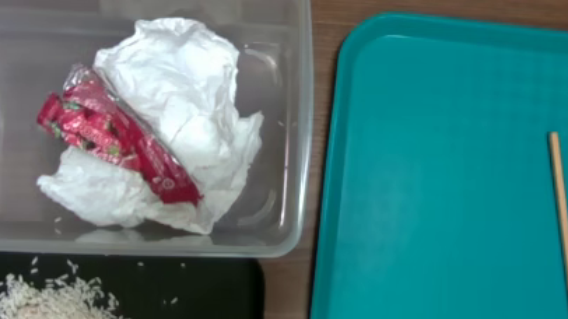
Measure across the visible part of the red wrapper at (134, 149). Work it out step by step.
Actual size ≈ 12.9 cm
Edges: (62, 95), (200, 198)
Size in pixels = √((200 - 62)² + (198 - 95)²) = 172 px
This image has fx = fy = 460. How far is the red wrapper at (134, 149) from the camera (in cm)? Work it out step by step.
Depth = focal length · actual size / size in pixels = 460 · 12.9 / 172 = 34.5 cm
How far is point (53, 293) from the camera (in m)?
0.378
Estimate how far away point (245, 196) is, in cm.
38.3
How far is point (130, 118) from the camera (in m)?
0.344
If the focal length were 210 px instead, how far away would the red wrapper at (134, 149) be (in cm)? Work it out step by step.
Depth = focal length · actual size / size in pixels = 210 · 12.9 / 172 = 15.8 cm
